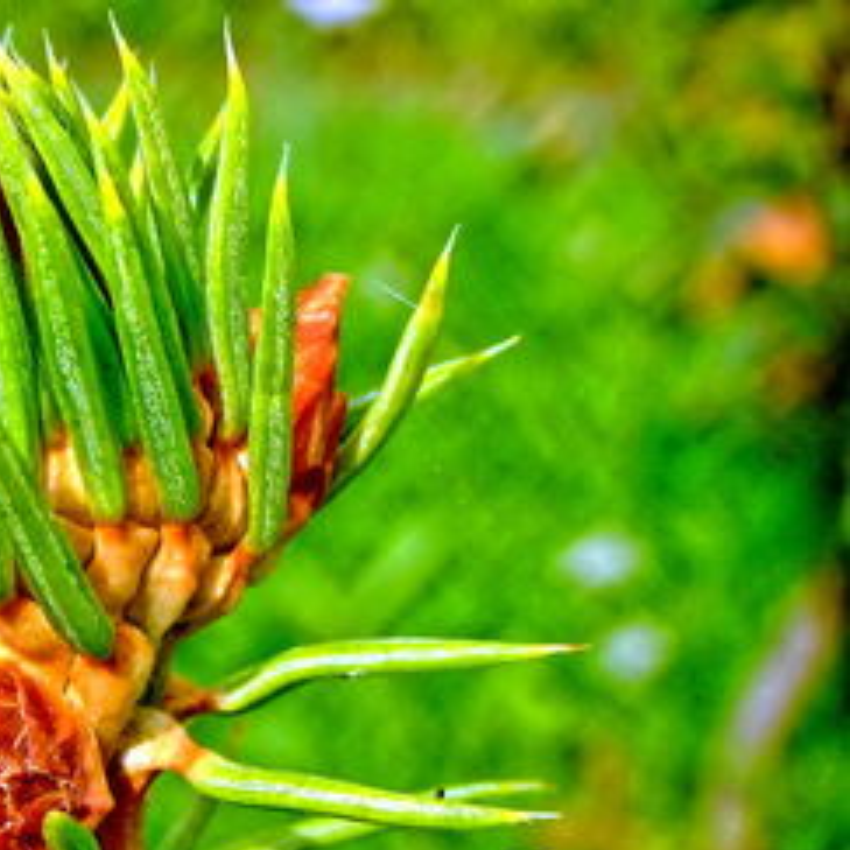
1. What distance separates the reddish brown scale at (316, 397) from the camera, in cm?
9.7 centimetres
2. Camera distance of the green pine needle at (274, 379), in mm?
93 millimetres
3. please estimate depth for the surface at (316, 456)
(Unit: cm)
9.8 centimetres
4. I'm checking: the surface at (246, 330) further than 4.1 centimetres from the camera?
yes
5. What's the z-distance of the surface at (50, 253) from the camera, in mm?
90 millimetres
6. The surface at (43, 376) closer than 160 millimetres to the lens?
yes
